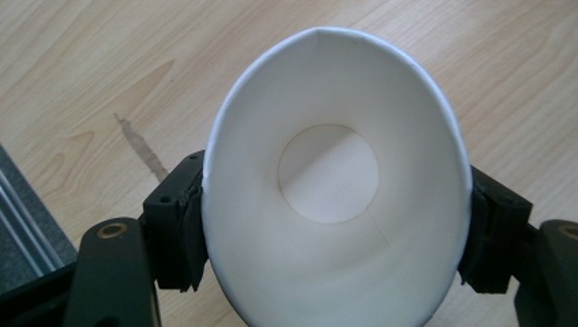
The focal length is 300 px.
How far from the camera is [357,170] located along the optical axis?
14.3cm

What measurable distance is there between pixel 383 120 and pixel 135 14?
19.0 centimetres

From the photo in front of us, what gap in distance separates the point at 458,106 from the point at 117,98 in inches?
8.57

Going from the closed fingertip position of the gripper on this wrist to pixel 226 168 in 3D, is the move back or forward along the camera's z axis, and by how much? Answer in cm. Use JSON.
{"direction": "back", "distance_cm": 2.7}

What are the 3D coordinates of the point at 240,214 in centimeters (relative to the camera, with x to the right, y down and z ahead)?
(-1.5, 1.6, 9.2)

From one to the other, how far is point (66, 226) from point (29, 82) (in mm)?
103

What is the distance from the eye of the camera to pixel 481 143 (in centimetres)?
17.6

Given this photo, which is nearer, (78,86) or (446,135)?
(446,135)

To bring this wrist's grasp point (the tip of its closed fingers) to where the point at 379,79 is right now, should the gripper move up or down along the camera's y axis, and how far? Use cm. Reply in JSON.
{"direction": "up", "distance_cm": 2.7}

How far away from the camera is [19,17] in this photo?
207 mm

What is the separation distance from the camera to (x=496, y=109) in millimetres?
177

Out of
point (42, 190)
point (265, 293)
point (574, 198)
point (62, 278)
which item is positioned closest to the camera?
point (62, 278)

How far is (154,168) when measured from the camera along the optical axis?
0.19 meters

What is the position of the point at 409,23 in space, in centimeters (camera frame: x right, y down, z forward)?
(7.6, -8.9, 18.6)

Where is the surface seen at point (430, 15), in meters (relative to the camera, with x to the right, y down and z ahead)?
(0.089, -0.094, 0.186)

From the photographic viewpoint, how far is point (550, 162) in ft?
0.57

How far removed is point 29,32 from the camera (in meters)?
0.20

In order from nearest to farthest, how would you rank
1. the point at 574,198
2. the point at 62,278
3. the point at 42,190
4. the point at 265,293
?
the point at 62,278 < the point at 265,293 < the point at 574,198 < the point at 42,190

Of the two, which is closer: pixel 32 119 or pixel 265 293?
pixel 265 293

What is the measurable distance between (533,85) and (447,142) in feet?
0.50

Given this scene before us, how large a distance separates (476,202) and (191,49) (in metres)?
0.19

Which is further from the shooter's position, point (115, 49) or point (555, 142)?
point (115, 49)

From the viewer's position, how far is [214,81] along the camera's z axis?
0.19m

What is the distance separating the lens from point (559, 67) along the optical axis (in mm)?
177

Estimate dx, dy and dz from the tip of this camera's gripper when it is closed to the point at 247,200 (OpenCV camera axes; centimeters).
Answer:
(-2.4, 1.0, -1.4)

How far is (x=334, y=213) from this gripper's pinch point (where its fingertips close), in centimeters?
4.1
